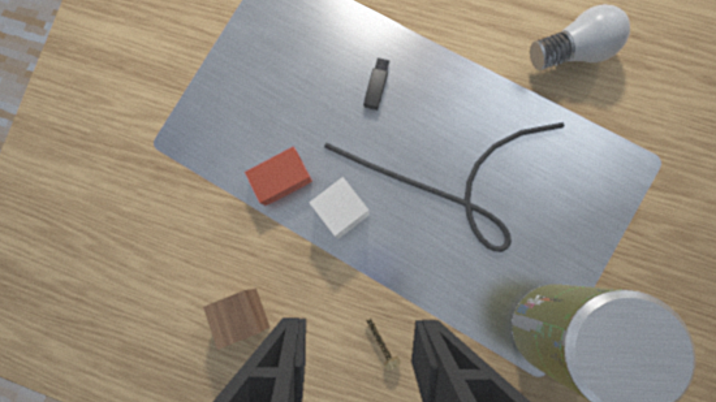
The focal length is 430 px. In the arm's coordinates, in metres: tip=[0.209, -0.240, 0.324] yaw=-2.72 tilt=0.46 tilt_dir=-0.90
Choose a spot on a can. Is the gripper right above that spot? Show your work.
Can: pixel (607, 346)
Spot straight below the gripper: (370, 290)
Error right in the picture ≈ 0.141 m
Error up in the picture ≈ -0.024 m
Picture right, in the arm's axes = (cos(yaw), sin(yaw)) = (cos(-2.72), sin(-2.72)) = (-0.912, -0.409)
Picture up, in the arm's axes = (-sin(yaw), cos(yaw)) = (0.409, -0.912)
Move = error right × picture right + error up × picture up = 0.141 × (-0.912, -0.409) + (-0.024) × (0.409, -0.912) = (-0.138, -0.036) m
Goal = tip + move = (0.209, -0.240) + (-0.138, -0.036) = (0.071, -0.276) m
Distance to move = √((-0.138)² + (-0.036)²) = 0.143 m
Lined up (within 0.02 m)? 0.143 ≥ 0.02, so no
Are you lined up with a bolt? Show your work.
Bolt: pixel (389, 359)
Spot straight below the gripper: (370, 290)
Error right in the picture ≈ 0.017 m
Error up in the picture ≈ -0.057 m
Picture right, in the arm's axes = (cos(yaw), sin(yaw)) = (cos(-2.72), sin(-2.72)) = (-0.912, -0.409)
Picture up, in the arm's axes = (-sin(yaw), cos(yaw)) = (0.409, -0.912)
Move = error right × picture right + error up × picture up = 0.017 × (-0.912, -0.409) + (-0.057) × (0.409, -0.912) = (-0.039, 0.045) m
Goal = tip + move = (0.209, -0.240) + (-0.039, 0.045) = (0.170, -0.195) m
Distance to move = √((-0.039)² + 0.045²) = 0.060 m
Lined up (within 0.02 m)? 0.060 ≥ 0.02, so no
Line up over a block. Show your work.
Block: pixel (236, 318)
Spot straight below the gripper: (370, 290)
Error right in the picture ≈ -0.108 m
Error up in the picture ≈ -0.024 m
Picture right, in the arm's axes = (cos(yaw), sin(yaw)) = (cos(-2.72), sin(-2.72)) = (-0.912, -0.409)
Picture up, in the arm's axes = (-sin(yaw), cos(yaw)) = (0.409, -0.912)
Move = error right × picture right + error up × picture up = -0.108 × (-0.912, -0.409) + (-0.024) × (0.409, -0.912) = (0.089, 0.066) m
Goal = tip + move = (0.209, -0.240) + (0.089, 0.066) = (0.298, -0.174) m
Distance to move = √(0.089² + 0.066²) = 0.111 m
Already lined up (within 0.02 m)? 0.111 ≥ 0.02, so no
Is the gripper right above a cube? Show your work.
Cube: pixel (340, 207)
Spot straight below the gripper: (370, 290)
Error right in the picture ≈ -0.026 m
Error up in the picture ≈ 0.069 m
Picture right, in the arm's axes = (cos(yaw), sin(yaw)) = (cos(-2.72), sin(-2.72)) = (-0.912, -0.409)
Picture up, in the arm's axes = (-sin(yaw), cos(yaw)) = (0.409, -0.912)
Move = error right × picture right + error up × picture up = -0.026 × (-0.912, -0.409) + 0.069 × (0.409, -0.912) = (0.052, -0.052) m
Goal = tip + move = (0.209, -0.240) + (0.052, -0.052) = (0.261, -0.292) m
Distance to move = √(0.052² + (-0.052)²) = 0.074 m
Lined up (within 0.02 m)? 0.074 ≥ 0.02, so no
